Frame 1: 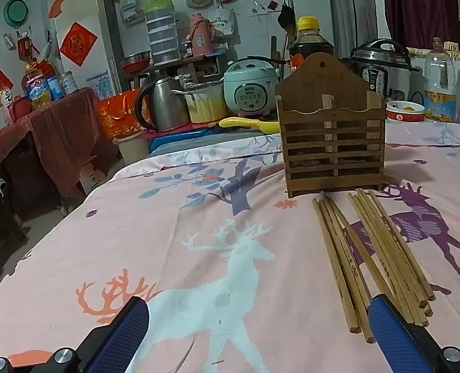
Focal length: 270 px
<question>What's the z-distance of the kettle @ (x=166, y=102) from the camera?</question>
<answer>Roughly 102.6 centimetres.</answer>
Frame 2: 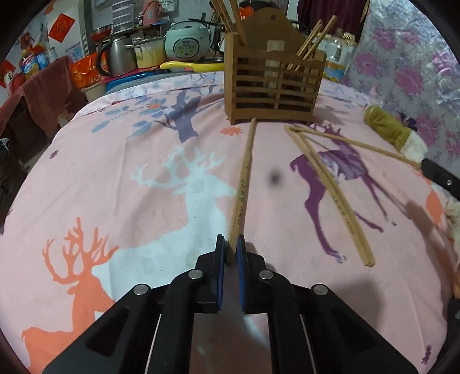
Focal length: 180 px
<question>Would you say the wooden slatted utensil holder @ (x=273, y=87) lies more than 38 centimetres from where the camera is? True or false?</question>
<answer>False.</answer>
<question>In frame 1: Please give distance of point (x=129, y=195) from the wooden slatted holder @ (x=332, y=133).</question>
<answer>Roughly 35.6 centimetres.</answer>
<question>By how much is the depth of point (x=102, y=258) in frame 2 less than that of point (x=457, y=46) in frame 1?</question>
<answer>39.0 centimetres.</answer>
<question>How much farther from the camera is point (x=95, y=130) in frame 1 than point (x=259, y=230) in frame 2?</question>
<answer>179.0 centimetres.</answer>
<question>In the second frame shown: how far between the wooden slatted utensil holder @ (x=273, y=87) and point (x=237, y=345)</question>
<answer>Roughly 28.6 centimetres.</answer>
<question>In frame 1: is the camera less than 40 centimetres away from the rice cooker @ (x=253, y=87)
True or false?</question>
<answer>False.</answer>
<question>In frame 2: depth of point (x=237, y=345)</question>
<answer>Roughly 8.2 centimetres.</answer>
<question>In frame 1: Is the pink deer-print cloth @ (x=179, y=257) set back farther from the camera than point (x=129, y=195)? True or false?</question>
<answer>False.</answer>
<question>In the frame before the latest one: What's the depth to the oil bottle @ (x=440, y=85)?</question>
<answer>Roughly 59.1 centimetres.</answer>
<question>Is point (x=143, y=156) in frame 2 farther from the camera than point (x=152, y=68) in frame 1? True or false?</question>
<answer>False.</answer>
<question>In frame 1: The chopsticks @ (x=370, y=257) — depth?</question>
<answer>Roughly 21.9 centimetres.</answer>
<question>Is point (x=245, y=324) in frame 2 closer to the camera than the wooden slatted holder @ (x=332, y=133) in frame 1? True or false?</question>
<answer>True.</answer>
